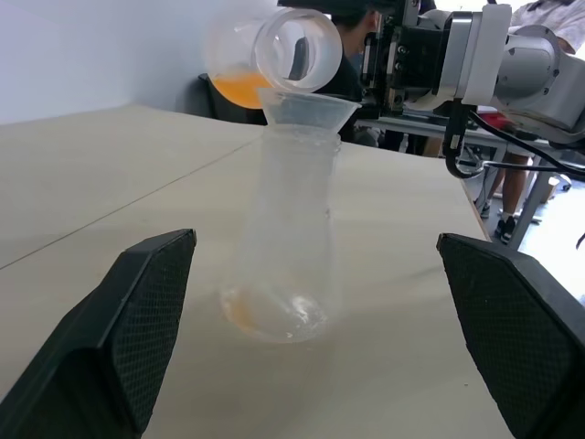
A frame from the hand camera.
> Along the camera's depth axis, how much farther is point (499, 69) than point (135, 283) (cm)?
16.8 cm.
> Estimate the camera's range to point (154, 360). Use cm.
7.2 cm.
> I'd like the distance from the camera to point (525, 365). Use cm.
6.6 cm.
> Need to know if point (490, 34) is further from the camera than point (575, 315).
Yes.
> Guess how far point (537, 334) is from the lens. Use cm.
6.3 cm.
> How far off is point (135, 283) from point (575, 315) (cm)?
7.7 cm.
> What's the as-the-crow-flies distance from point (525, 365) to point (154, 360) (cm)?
7.1 cm.
